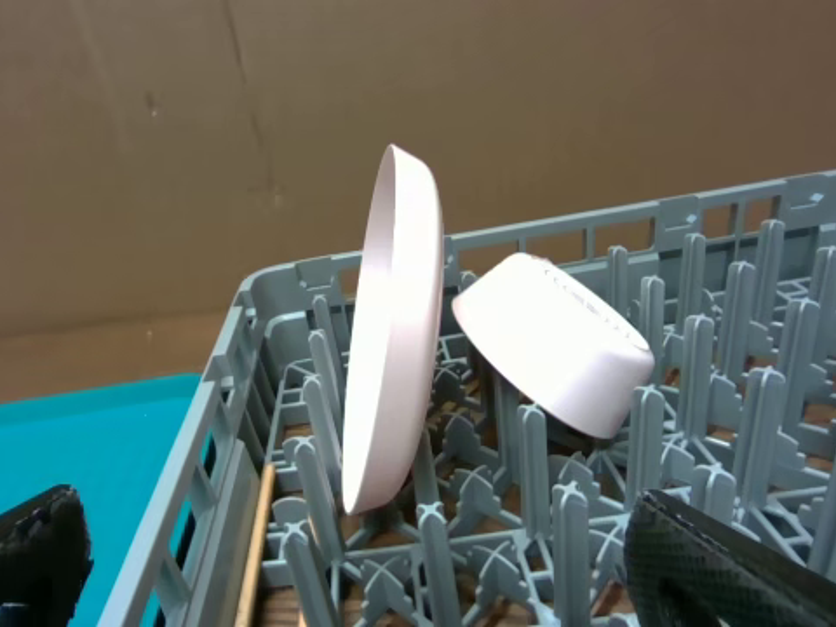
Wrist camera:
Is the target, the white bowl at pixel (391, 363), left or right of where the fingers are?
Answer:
Right.
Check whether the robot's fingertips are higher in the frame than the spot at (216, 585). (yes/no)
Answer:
Yes.
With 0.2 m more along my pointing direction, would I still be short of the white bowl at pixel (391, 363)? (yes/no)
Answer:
No.
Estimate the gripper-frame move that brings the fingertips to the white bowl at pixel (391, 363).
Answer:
Right 0.013 m, down 0.032 m, forward 0.108 m.
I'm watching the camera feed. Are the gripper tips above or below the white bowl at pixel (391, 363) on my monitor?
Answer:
Below.
